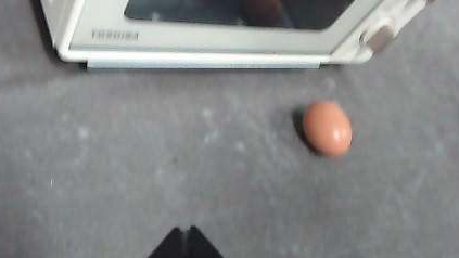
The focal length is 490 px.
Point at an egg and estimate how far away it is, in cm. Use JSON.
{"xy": [327, 128], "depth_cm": 48.2}
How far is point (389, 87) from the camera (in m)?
0.621
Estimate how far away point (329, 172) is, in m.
0.486
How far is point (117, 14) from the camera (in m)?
0.374
